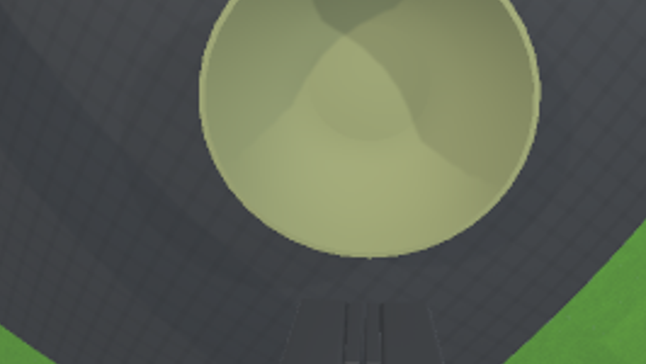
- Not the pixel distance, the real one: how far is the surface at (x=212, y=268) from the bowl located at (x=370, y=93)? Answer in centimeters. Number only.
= 15.7
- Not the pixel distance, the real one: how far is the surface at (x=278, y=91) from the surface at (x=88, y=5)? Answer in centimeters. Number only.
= 12.3
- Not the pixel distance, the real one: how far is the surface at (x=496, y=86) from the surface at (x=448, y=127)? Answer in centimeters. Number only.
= 3.8
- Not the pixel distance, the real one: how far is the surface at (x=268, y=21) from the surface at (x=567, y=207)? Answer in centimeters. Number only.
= 20.9
